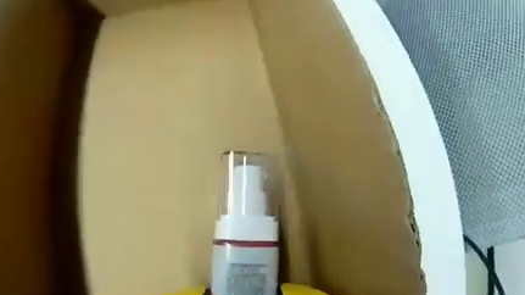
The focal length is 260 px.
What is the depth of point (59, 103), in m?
0.138
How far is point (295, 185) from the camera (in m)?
0.134
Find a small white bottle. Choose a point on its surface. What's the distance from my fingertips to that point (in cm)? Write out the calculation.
Where the fingertips would meet: pixel (238, 272), depth: about 12.4 cm
Small white bottle: pixel (246, 227), depth: about 10.6 cm
Ahead = object depth - fingertip depth = 10.6 - 12.4 = -1.8 cm
Right of the fingertips: about 0.4 cm
Down from the fingertips: about -2.8 cm
Total distance = sqrt(ahead^2 + right^2 + down^2) = sqrt((-1.8)^2 + 0.4^2 + (-2.8)^2) = 3.4 cm
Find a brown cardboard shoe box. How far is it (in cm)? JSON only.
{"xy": [127, 56], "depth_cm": 15.5}
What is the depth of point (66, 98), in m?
0.143
